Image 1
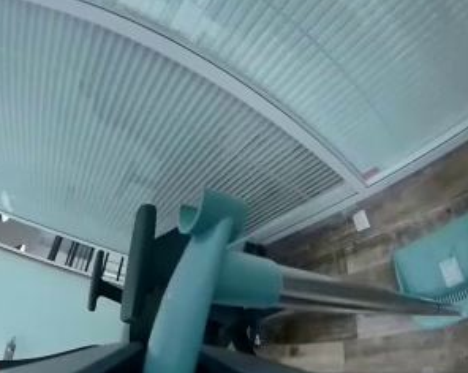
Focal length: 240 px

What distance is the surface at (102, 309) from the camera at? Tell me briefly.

About 1.660 metres.

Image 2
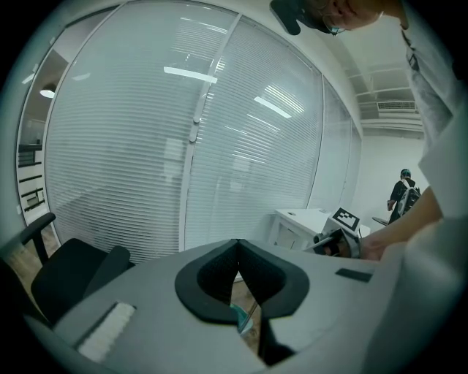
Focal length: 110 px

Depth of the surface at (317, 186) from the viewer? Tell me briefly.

Roughly 0.984 metres from the viewpoint.

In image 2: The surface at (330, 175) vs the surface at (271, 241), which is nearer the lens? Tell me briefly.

Looks like the surface at (271, 241).

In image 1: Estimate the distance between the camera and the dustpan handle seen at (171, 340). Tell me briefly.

About 0.076 metres from the camera.

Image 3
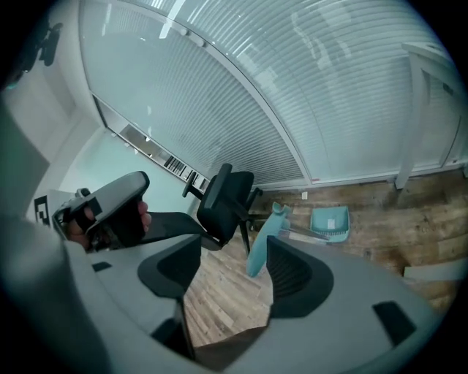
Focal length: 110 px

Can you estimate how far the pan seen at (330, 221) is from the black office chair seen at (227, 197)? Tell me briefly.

Estimated: 0.668 metres.

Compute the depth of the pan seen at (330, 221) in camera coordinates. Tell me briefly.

Roughly 0.548 metres.

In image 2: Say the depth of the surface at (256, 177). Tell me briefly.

That's 0.673 metres.

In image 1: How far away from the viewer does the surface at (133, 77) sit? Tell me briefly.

Depth: 0.484 metres.

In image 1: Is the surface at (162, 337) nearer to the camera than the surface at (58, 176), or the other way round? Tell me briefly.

I'd say the surface at (162, 337).

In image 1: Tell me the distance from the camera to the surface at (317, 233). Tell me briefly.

I'd say 0.868 metres.

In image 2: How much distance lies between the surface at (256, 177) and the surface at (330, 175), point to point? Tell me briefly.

~1.076 metres

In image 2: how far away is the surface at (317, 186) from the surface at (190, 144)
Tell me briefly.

The distance is about 1.191 metres.

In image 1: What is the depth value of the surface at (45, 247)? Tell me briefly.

Estimated at 1.651 metres.

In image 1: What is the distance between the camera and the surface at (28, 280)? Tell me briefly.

It's 1.383 metres away.

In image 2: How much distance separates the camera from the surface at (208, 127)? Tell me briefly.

The surface at (208, 127) sits about 0.506 metres away.

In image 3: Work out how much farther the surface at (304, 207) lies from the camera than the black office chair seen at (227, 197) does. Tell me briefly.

0.212 metres, approximately.

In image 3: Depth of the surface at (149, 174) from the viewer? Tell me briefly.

That's 1.688 metres.

